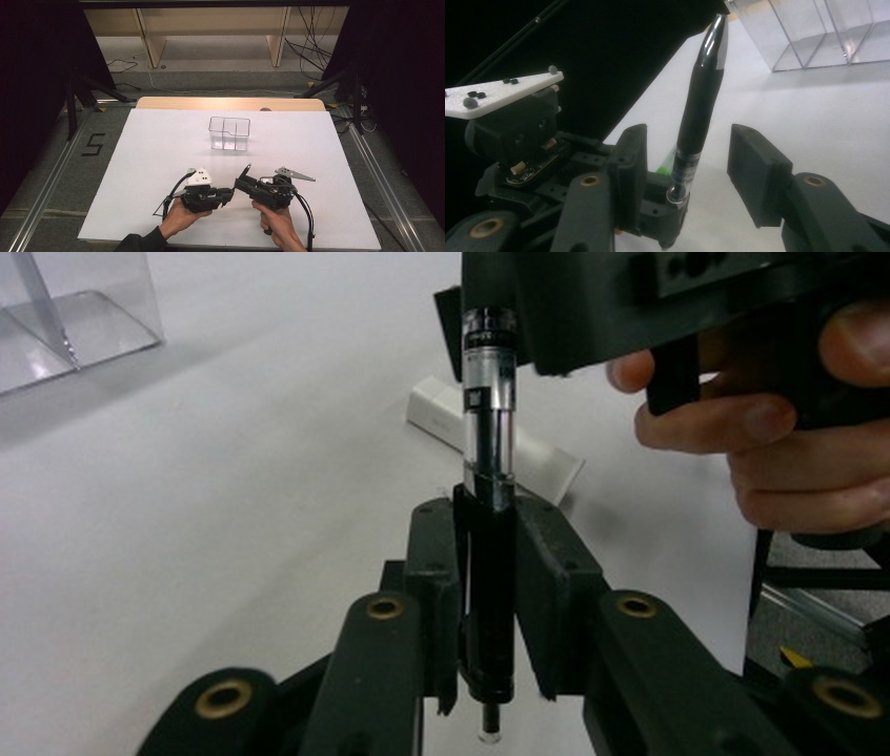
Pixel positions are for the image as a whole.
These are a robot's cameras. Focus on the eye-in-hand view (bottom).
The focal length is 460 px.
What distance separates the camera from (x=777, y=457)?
143 mm

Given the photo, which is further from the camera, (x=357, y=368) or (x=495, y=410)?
(x=357, y=368)

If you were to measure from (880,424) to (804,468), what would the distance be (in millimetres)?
21

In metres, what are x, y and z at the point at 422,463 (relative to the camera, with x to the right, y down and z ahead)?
(-0.011, -0.020, 0.221)

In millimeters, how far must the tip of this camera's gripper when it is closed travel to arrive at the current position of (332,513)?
95

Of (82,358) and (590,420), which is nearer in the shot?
(82,358)

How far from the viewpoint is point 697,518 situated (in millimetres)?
247

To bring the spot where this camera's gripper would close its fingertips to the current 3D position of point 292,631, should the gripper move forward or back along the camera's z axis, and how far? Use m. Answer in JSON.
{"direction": "forward", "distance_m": 0.041}

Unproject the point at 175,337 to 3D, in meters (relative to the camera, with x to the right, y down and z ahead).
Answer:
(-0.140, -0.087, 0.235)

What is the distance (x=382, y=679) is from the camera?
52 millimetres

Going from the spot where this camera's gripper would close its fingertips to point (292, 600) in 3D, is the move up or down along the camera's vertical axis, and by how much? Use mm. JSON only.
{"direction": "down", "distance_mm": 26}

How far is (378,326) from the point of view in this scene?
0.288 m

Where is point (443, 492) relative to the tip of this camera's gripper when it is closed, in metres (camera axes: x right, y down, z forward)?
(-0.010, -0.013, 0.099)

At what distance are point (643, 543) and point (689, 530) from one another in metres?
0.035

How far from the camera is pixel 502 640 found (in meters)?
0.095

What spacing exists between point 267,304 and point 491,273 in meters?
0.235

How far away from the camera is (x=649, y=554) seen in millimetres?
221

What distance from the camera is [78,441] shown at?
7.12 inches

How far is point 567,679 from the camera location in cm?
7.1

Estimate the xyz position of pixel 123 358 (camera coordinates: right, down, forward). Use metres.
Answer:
(-0.154, -0.070, 0.216)

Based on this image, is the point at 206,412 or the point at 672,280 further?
the point at 206,412

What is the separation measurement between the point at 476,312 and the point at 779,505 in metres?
0.131

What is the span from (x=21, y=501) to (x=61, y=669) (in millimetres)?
68

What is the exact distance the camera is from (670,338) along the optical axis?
0.087 metres

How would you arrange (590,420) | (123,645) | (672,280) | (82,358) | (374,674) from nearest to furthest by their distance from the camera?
(374,674), (672,280), (123,645), (82,358), (590,420)

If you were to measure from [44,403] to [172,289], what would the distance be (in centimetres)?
11.1

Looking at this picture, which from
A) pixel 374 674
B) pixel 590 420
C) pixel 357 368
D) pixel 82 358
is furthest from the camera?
pixel 590 420
